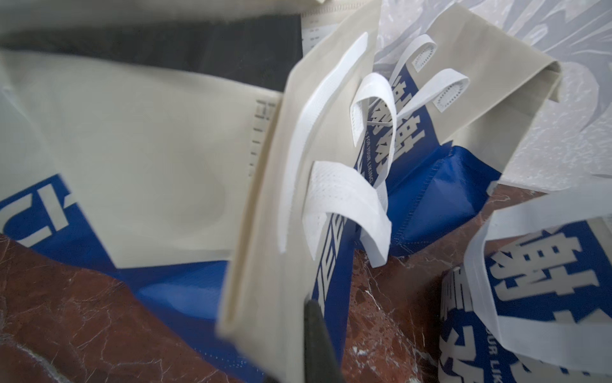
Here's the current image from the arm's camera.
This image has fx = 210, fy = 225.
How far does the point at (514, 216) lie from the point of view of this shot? 192 mm.
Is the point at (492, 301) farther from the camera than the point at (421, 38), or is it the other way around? The point at (421, 38).
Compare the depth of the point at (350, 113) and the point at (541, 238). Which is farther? The point at (541, 238).
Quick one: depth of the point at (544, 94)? 151 mm.
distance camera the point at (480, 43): 193 mm.
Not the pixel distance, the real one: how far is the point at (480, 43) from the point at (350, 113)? 171 mm.
